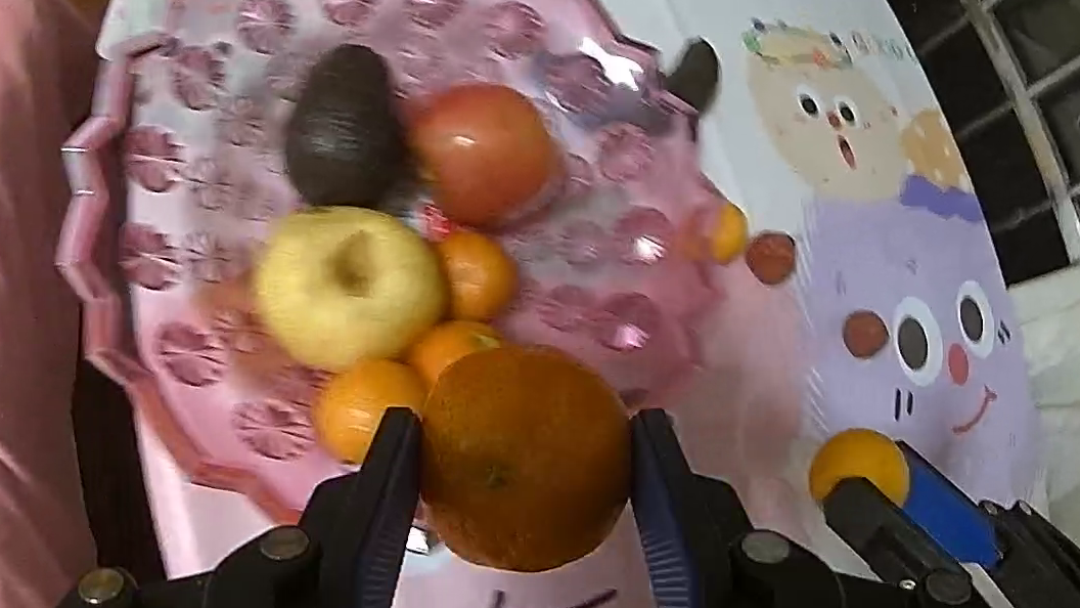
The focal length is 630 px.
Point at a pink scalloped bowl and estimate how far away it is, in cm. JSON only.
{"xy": [174, 168], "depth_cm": 24.0}
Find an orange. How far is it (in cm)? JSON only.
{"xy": [356, 398], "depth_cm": 20.7}
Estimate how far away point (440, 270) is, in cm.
25.0
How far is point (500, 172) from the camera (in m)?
0.263
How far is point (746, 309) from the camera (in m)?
0.357
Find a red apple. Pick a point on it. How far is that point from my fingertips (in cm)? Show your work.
Where the fingertips would meet: at (514, 433), depth ≈ 13.1 cm
Red apple: at (487, 154), depth ≈ 25.9 cm
Ahead = object depth − fingertip depth = 25.9 − 13.1 = 12.8 cm
Right of the fingertips ≈ -1.2 cm
Down from the fingertips ≈ -8.2 cm
Distance = √(ahead² + right² + down²) = √(12.8² + (-1.2)² + (-8.2)²) = 15.2 cm
